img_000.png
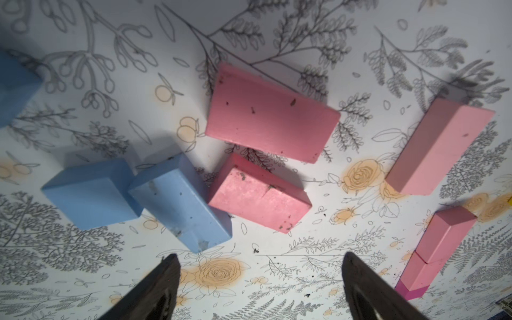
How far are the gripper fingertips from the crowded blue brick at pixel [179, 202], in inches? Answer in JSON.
{"estimate_in": 2.0}
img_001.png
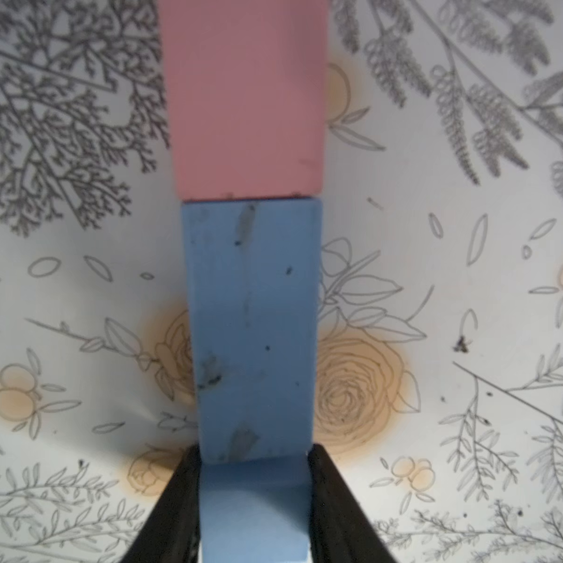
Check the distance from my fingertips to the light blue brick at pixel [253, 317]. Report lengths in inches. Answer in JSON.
{"estimate_in": 2.0}
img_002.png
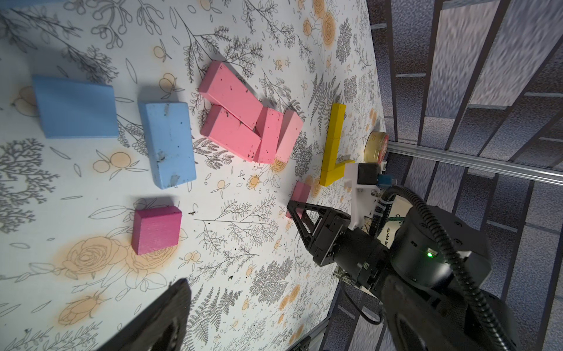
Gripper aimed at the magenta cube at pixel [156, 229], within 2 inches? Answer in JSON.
{"estimate": false}
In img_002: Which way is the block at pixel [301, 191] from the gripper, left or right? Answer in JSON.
{"estimate": "right"}
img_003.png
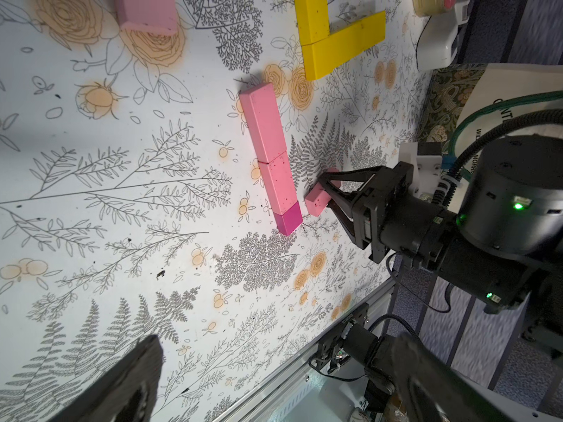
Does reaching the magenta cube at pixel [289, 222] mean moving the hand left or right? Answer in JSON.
{"estimate": "right"}
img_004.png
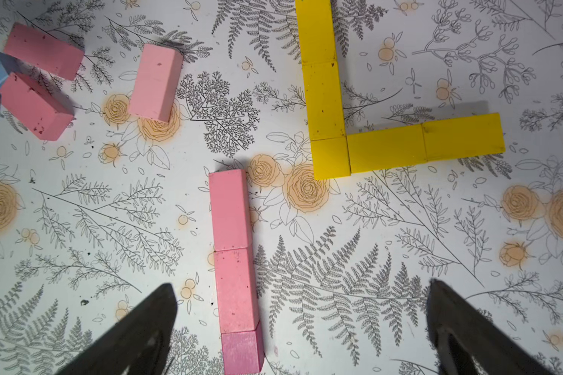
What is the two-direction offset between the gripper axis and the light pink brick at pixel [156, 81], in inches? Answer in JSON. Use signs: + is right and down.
{"right_in": -5.0, "down_in": -1.5}
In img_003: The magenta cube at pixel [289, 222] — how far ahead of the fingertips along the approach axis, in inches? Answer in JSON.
{"estimate_in": 6.8}
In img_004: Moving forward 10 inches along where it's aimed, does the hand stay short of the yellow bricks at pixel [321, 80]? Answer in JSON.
{"estimate": false}
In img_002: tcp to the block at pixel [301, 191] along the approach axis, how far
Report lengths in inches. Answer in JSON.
{"estimate_in": 8.8}
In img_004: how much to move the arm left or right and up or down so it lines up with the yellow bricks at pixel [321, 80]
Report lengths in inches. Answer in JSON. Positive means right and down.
{"right_in": 0.7, "down_in": -1.7}
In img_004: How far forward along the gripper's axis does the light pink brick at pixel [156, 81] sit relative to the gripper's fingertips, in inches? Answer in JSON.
{"estimate_in": 6.4}
